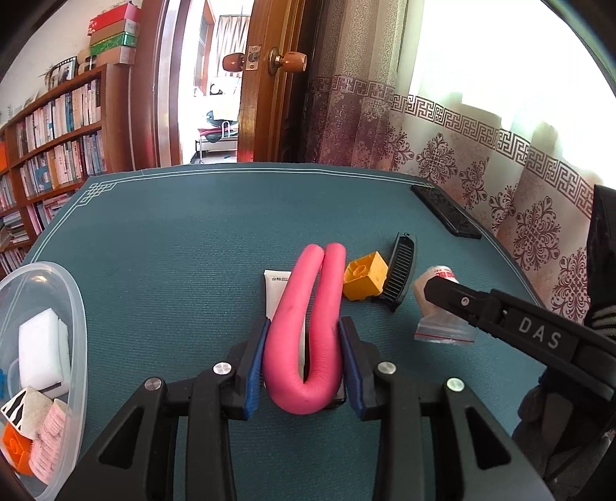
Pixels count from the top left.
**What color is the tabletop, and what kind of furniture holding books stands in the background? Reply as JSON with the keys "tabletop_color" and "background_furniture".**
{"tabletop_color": "dark teal", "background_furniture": "bookshelf"}

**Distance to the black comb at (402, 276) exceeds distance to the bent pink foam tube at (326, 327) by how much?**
Roughly 94 mm.

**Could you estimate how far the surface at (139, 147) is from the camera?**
Roughly 860 mm.

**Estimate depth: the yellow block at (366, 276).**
Roughly 172 mm.

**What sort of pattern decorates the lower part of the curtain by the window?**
It has ornate dark floral motifs below a band of Greek key design.

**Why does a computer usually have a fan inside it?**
The fan moves air over the hot parts to keep them from overheating.

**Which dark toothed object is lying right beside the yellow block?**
A black comb or brush is lying right next to the yellow block.

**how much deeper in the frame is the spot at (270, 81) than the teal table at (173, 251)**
Roughly 191 mm.

